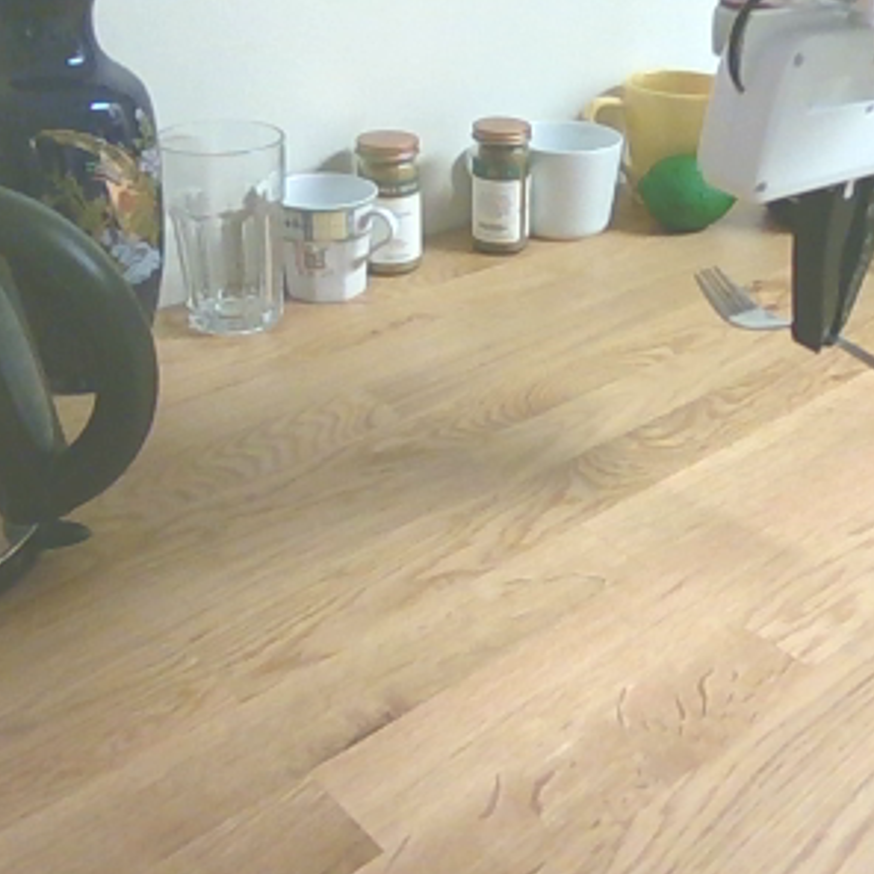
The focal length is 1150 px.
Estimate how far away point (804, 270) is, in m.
0.600
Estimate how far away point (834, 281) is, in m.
0.591
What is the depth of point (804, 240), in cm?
59.2
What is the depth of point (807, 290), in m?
0.604
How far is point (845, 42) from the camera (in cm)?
50.9
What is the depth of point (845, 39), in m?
0.509
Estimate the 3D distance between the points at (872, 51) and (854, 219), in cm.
9.1
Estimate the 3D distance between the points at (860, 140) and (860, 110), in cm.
1.5
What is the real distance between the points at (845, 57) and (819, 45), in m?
0.023
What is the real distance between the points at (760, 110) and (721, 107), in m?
0.021
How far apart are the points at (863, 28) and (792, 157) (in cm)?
6.6
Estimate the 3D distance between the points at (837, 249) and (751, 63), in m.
0.128
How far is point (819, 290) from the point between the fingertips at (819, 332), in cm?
3.3
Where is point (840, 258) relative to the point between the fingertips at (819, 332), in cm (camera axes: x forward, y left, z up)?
-3.4, -0.3, 3.8
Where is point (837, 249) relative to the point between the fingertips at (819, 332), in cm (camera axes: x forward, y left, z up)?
-3.9, -0.1, 4.2
